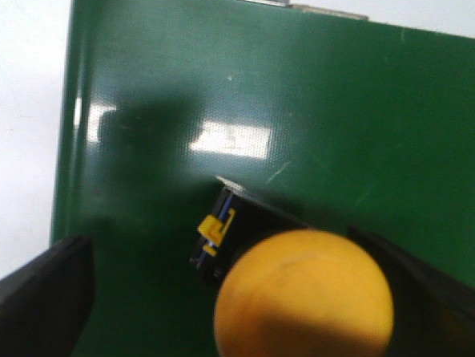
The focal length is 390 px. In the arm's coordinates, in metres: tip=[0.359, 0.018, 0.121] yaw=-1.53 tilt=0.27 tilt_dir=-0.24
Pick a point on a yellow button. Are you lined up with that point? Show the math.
Yellow button: pixel (302, 306)
Spot straight below the gripper: (218, 283)
Gap right in the image ≈ 0.014 m
Gap up in the image ≈ 0.007 m (measured in the arm's xy plane; from this camera angle, the point appears below the landing spot)
Image right, in the arm's axes = (cos(yaw), sin(yaw)) = (cos(-1.53), sin(-1.53)) = (0.041, -0.999)
Image up, in the arm's axes = (-sin(yaw), cos(yaw)) = (0.999, 0.041)
Move = gap right × image right + gap up × image up = 0.014 × (0.041, -0.999) + 0.007 × (0.999, 0.041) = (0.008, -0.014) m
New position = tip + move = (0.359, 0.018) + (0.008, -0.014) = (0.367, 0.004) m
Distance to move = √(0.008² + (-0.014)²) = 0.016 m
Lined up (within 0.02 m)? 0.016 < 0.02, so yes
